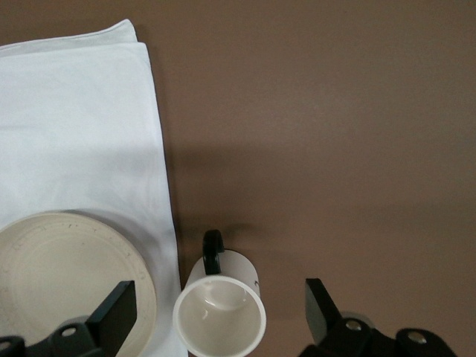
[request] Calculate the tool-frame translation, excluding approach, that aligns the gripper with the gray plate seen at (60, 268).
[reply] left by 21.9 cm and down by 7.9 cm
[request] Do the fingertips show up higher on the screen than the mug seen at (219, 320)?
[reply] yes
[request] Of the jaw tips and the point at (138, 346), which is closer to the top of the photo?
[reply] the jaw tips
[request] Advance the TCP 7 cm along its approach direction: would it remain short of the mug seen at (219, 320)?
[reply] yes
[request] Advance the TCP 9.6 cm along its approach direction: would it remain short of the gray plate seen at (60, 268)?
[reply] yes
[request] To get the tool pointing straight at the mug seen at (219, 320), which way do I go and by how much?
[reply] left by 1.2 cm and down by 13.6 cm
